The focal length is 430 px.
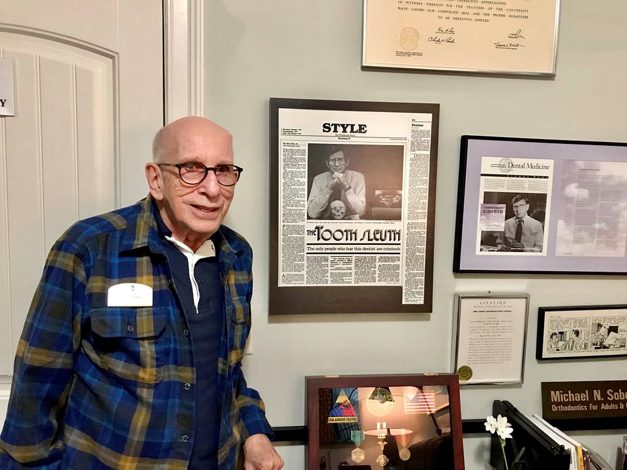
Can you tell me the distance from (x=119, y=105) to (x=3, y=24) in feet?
1.04

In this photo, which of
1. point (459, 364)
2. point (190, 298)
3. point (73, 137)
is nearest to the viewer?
point (190, 298)

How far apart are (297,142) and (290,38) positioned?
282mm

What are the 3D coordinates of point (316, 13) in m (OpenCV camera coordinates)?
(0.01, -0.60, 1.16)

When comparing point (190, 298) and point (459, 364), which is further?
point (459, 364)

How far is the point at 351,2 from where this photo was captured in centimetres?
117

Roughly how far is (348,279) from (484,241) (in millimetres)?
426

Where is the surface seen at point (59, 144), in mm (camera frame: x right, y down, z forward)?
(-650, -231, 1089)

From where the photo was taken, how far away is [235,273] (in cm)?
103

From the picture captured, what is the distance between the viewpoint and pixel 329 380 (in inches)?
47.5

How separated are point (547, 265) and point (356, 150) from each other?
0.69 m

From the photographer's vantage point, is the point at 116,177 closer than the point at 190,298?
No

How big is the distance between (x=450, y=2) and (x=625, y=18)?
55 cm

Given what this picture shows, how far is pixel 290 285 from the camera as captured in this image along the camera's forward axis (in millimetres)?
1201

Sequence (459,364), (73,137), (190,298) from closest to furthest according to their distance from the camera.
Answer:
(190,298) → (73,137) → (459,364)

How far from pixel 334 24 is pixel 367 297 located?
2.51ft

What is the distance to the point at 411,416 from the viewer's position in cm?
124

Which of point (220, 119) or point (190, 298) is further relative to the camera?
point (220, 119)

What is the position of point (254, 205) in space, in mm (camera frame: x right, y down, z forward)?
(-166, -83, 1193)

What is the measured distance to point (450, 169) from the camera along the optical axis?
1.25 m

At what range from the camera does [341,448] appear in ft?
3.93

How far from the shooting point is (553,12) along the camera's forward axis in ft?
4.00

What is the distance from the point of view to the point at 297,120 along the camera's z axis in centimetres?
116
